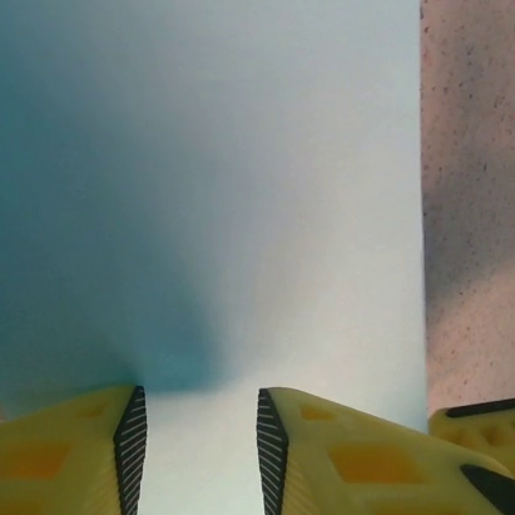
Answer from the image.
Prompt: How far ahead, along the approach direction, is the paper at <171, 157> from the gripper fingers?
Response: That'd be 2.8 cm.

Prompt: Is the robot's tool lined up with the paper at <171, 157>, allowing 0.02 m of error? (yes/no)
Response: No

